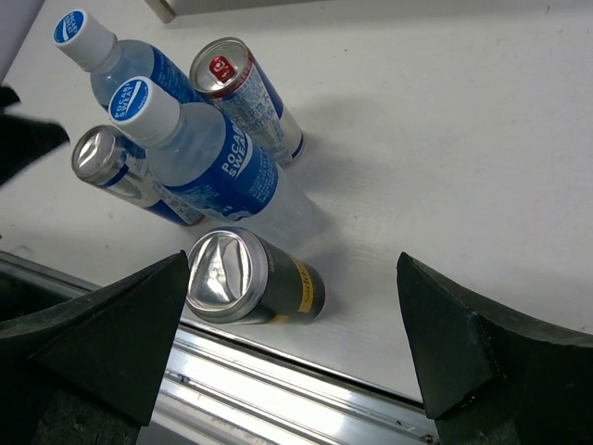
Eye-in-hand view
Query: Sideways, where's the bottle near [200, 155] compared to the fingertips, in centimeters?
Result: Left 5.5 cm
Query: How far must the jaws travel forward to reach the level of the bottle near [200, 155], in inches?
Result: 3.2 in
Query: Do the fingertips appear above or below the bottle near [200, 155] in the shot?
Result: Below
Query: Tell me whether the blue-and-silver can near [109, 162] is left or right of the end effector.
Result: Left
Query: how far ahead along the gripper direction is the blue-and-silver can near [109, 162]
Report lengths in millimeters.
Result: 137 mm
